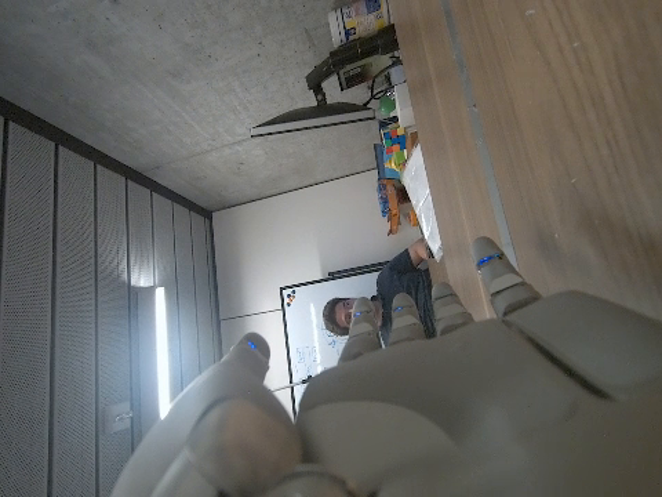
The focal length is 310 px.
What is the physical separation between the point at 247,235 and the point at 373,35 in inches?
78.22

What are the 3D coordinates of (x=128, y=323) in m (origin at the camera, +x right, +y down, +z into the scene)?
(-1.121, 0.385, 1.628)

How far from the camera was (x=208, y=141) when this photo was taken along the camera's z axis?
175.7 cm

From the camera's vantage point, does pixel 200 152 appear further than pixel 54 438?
Yes

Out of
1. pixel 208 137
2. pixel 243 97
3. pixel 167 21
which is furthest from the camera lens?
pixel 208 137

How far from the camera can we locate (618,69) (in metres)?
0.116

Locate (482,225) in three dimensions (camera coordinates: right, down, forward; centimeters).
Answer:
(13.8, -1.8, 28.9)

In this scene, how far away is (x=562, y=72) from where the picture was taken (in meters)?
0.146

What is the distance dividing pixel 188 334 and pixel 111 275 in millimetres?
655

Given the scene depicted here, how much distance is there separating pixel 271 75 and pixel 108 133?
0.898 metres

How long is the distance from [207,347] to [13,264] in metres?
1.269

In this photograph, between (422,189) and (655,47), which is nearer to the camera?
(655,47)

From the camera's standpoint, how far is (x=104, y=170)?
65.74 inches

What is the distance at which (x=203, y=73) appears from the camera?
1329 mm

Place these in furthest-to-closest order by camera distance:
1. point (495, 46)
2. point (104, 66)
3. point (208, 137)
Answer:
point (208, 137) > point (104, 66) > point (495, 46)

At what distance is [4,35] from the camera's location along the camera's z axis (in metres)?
1.029

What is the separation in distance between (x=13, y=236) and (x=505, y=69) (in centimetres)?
172.4

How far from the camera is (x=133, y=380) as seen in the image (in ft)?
5.180

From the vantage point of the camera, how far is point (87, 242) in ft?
4.904

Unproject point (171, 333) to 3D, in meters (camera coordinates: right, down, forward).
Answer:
(-1.031, 0.505, 1.905)

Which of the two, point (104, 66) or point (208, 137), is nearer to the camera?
point (104, 66)

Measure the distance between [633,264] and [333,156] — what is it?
2153 mm

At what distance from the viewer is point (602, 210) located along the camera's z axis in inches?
5.30
